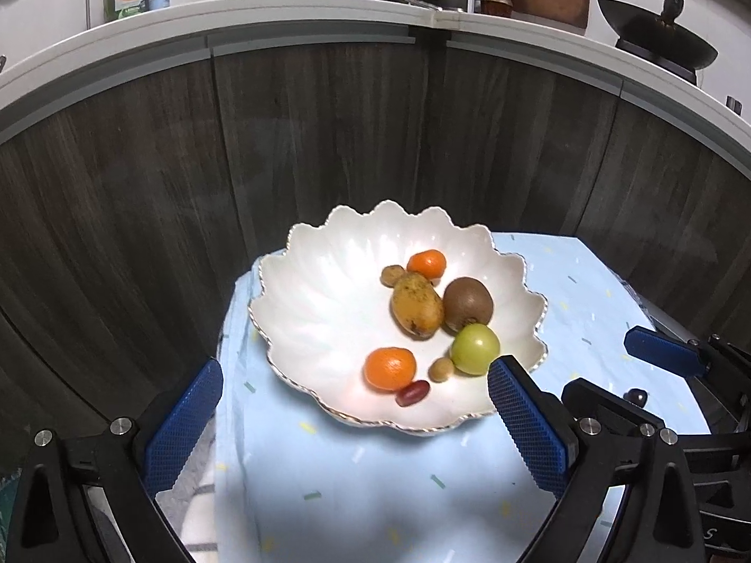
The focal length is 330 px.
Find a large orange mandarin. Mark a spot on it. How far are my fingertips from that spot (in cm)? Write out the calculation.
Where the fingertips would meet: pixel (353, 350), depth ≈ 13.1 cm
Large orange mandarin: pixel (389, 367), depth ≈ 25.8 cm
Forward = object depth - fingertip depth = 25.8 - 13.1 = 12.7 cm
Right of the fingertips ≈ 2.9 cm
Down from the fingertips ≈ 4.9 cm
Distance = √(forward² + right² + down²) = √(12.7² + 2.9² + 4.9²) = 13.9 cm
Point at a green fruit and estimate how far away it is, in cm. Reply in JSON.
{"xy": [474, 348], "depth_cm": 26.8}
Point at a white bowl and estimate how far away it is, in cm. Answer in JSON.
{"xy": [319, 312], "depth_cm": 34.4}
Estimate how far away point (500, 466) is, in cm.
22.5
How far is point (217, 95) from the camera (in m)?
0.344
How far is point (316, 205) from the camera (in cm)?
57.1
